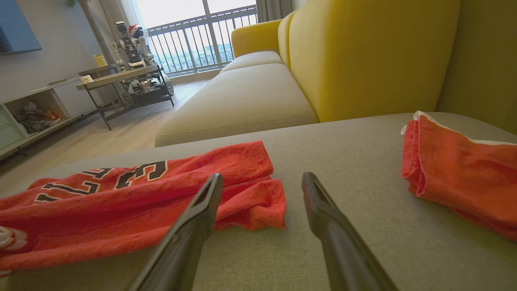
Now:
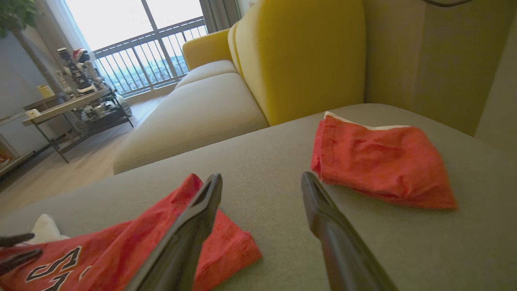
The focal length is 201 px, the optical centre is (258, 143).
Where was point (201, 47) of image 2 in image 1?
[250, 35]
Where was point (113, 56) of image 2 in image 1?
[164, 36]
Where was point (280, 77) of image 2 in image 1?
[349, 68]
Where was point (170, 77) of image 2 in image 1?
[214, 63]
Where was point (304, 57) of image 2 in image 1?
[382, 49]
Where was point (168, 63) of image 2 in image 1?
[214, 49]
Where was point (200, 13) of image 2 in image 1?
[253, 2]
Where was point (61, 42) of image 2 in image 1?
[119, 16]
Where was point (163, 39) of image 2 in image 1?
[213, 24]
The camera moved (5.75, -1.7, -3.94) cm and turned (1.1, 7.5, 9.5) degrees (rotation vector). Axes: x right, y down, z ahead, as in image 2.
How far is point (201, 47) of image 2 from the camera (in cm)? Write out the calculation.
In image 1: (250, 35)
Lens distortion: small
With the camera's turn undone = (250, 35) rotated by (-1.1, -7.5, -9.5) degrees = (206, 43)
Parallax in x = 206 - 201 = 5 px, too small to triangulate
Depth by eye ≈ 222.3 cm
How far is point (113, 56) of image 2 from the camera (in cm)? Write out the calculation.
In image 1: (164, 36)
Lens distortion: small
With the camera's turn undone = (164, 36) rotated by (-1.1, -7.5, -9.5) degrees = (113, 53)
Parallax in y = 53 - 56 = -3 px, too small to triangulate
Depth by eye ≈ 285.6 cm
